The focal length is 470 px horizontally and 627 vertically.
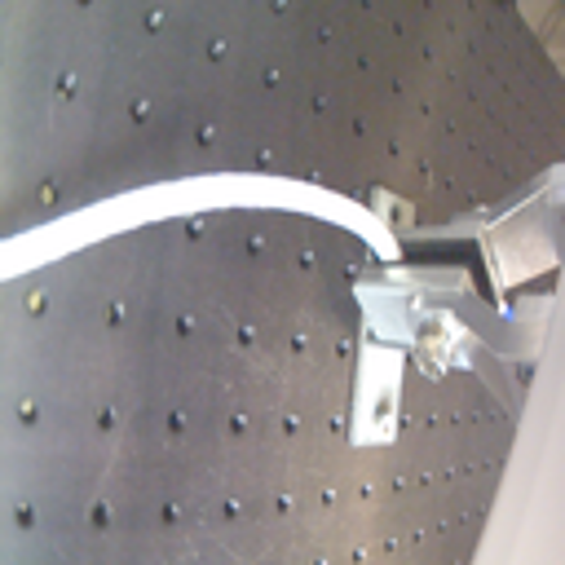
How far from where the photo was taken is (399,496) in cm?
23.0

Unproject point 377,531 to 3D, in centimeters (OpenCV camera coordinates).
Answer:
(4.9, 9.2, 22.0)

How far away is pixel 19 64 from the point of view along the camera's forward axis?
0.400 ft

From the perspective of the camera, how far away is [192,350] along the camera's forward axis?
6.28 inches

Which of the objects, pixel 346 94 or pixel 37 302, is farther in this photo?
pixel 346 94

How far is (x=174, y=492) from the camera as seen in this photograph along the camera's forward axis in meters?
0.15

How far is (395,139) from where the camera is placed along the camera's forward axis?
0.727 ft

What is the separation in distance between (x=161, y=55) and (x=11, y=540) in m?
0.13

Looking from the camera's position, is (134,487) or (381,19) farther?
(381,19)

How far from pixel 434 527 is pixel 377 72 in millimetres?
191

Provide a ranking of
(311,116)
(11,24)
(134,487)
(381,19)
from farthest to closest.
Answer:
1. (381,19)
2. (311,116)
3. (134,487)
4. (11,24)

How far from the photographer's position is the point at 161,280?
15.3cm

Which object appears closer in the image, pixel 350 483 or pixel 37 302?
pixel 37 302

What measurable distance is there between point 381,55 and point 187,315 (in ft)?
0.45

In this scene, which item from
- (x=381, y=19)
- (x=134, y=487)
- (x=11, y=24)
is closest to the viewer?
(x=11, y=24)

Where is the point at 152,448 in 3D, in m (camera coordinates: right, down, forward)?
(-0.043, 0.041, 0.151)

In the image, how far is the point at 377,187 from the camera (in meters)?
0.21

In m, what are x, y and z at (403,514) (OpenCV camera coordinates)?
(0.066, 0.091, 0.232)

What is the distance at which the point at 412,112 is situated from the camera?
23.1 centimetres

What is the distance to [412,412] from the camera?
23.4cm

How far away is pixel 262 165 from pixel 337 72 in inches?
2.07

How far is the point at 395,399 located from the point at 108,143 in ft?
0.51

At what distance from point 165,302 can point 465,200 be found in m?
0.19
